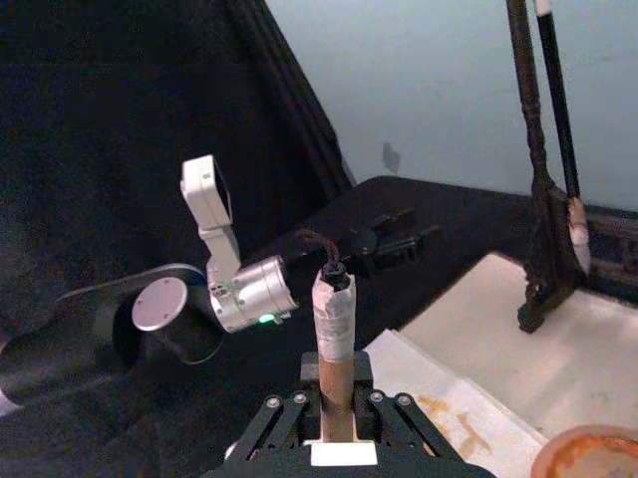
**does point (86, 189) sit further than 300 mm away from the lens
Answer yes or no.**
yes

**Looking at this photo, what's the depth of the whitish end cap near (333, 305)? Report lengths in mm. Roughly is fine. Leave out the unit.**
120

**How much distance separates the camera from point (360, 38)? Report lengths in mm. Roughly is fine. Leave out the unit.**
680

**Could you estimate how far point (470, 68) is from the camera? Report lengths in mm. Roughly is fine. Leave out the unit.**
533

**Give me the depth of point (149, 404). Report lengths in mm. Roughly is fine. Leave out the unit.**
858

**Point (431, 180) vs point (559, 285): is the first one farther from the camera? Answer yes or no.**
yes

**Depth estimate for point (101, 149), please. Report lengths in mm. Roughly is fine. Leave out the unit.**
756

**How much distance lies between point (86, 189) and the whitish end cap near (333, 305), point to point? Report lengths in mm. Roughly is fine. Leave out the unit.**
784

